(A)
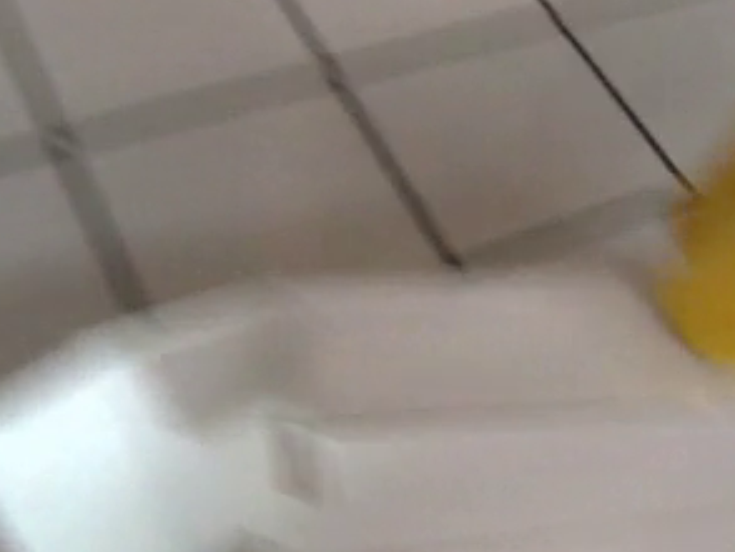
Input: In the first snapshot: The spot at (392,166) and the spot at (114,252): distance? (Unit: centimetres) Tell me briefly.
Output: Close to 9.9 centimeters.
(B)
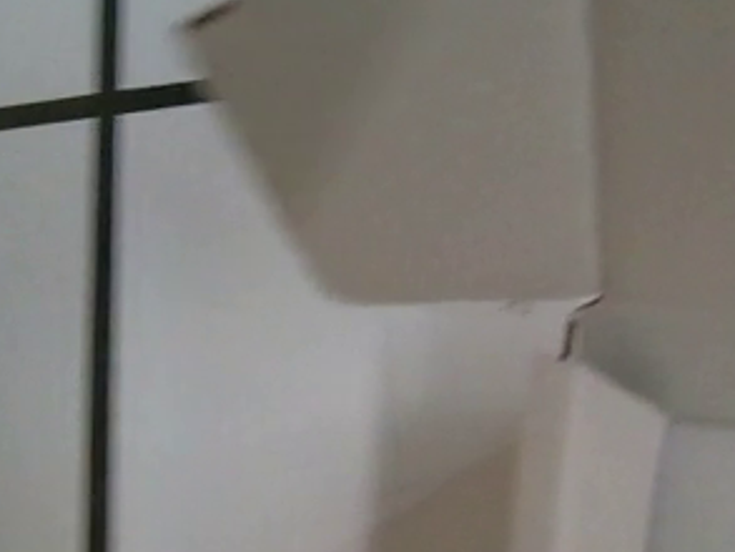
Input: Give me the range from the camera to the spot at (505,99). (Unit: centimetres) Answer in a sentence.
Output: I'd estimate 6.9 centimeters.
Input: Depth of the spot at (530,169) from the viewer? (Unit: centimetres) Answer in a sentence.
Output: I'd say 7.6 centimeters.
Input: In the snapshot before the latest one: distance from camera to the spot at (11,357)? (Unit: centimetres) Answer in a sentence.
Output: It's roughly 30.9 centimeters from the lens.
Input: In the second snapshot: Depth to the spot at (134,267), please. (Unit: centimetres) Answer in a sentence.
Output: It's 14.7 centimeters away.
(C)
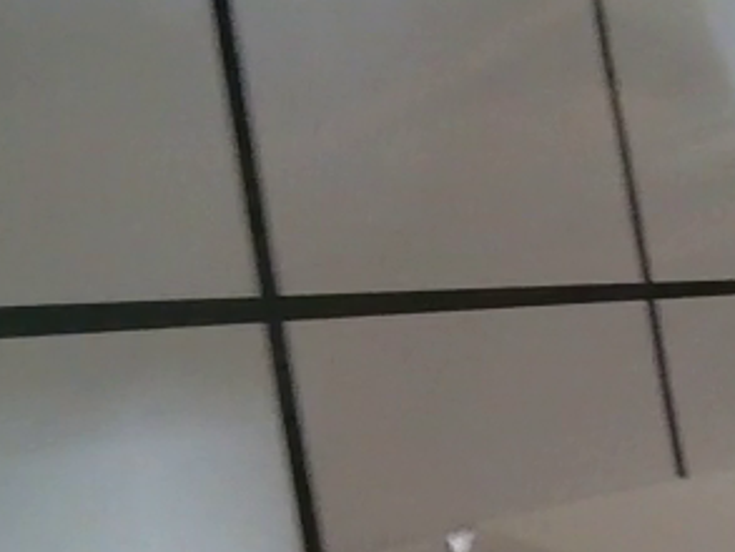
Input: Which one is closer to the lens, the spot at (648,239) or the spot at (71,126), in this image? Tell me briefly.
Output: Looks like the spot at (71,126).
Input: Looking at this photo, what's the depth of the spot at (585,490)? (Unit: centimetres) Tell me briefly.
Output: About 19.1 centimeters from the camera.
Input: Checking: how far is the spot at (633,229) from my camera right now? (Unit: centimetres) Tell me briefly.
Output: 22.0 centimeters or so.
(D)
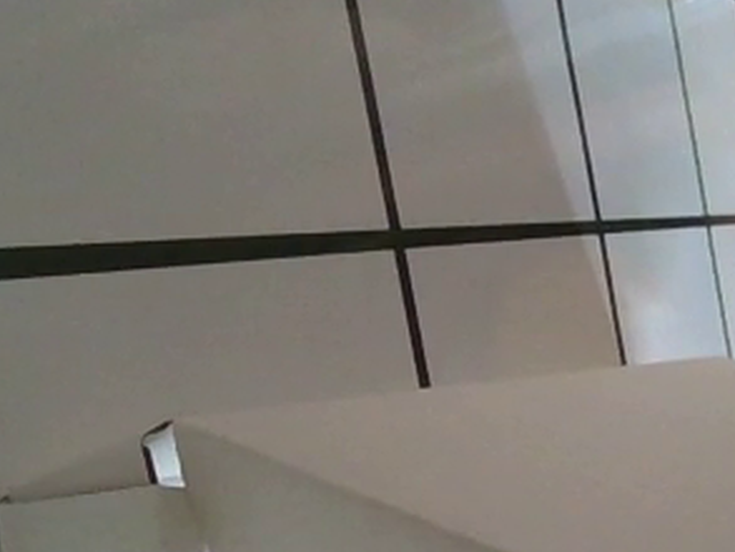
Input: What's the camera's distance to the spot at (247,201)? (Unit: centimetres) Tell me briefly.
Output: Somewhere near 16.9 centimeters.
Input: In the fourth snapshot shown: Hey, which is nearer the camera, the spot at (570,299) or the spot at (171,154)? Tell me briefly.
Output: Going with the spot at (171,154).
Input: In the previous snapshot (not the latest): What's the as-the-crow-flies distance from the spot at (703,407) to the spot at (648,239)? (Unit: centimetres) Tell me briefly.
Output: Just about 4.1 centimeters.
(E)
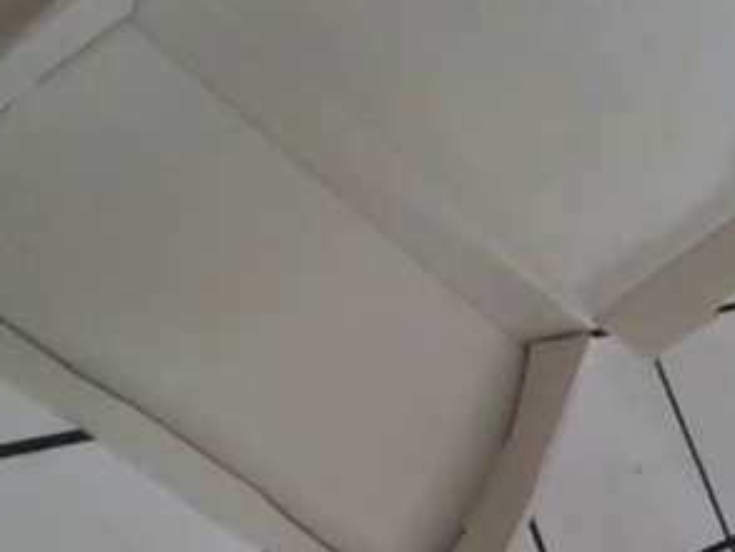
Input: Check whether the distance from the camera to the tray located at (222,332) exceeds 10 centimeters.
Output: Yes.
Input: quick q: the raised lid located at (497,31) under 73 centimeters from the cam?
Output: Yes.
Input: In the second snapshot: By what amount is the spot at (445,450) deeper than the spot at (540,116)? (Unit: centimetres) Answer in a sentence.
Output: The spot at (445,450) is farther by 5.6 centimeters.
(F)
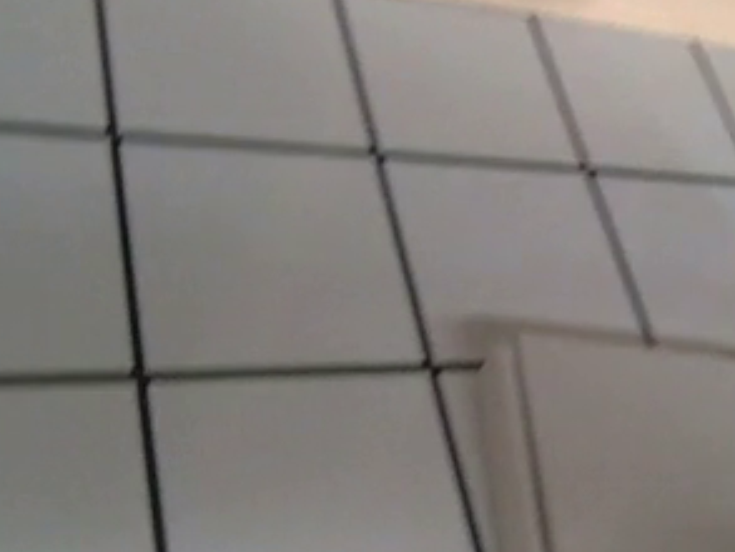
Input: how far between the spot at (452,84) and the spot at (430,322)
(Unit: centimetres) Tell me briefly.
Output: Estimated: 13.1 centimeters.
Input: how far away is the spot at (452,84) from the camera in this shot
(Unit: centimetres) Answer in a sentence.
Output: Its depth is about 45.3 centimeters.
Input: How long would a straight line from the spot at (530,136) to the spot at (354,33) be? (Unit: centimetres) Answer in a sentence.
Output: It's about 8.8 centimeters.
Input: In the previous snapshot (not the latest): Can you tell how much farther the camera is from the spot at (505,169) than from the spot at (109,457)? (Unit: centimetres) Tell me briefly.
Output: About 4.9 centimeters.
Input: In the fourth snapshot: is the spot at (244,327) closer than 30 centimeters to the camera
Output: Yes.
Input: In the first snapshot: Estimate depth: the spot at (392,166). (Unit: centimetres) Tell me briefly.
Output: 36.2 centimeters.
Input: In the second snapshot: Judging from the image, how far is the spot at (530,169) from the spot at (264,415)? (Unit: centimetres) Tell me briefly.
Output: Approximately 6.9 centimeters.
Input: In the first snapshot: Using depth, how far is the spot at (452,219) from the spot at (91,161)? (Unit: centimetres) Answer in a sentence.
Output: My estimate is 12.2 centimeters.
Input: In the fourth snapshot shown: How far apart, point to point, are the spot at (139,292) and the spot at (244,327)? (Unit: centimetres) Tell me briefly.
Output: Estimated: 2.0 centimeters.
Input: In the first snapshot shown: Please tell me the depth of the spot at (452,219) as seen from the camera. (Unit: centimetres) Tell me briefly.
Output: 34.9 centimeters.
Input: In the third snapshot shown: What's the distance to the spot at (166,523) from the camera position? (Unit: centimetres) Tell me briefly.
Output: 13.7 centimeters.
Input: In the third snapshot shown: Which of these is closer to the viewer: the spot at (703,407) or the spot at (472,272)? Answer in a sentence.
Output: It's the spot at (472,272).
